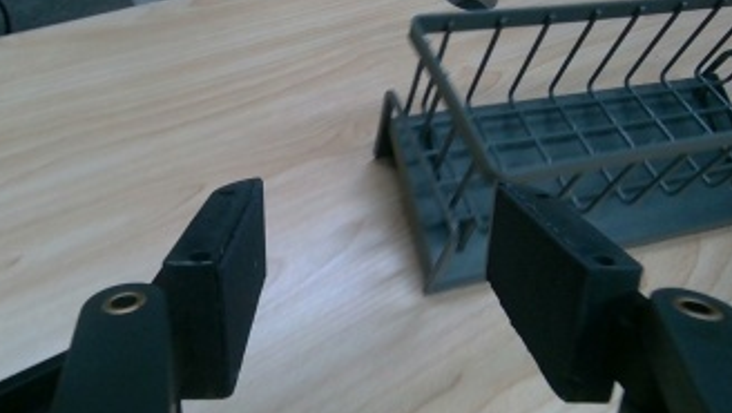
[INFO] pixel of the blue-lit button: Not in this picture
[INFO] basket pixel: (594, 132)
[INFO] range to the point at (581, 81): 37.2 cm
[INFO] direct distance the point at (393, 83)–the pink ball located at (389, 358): No pink ball in view
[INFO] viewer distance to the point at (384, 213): 28.1 cm
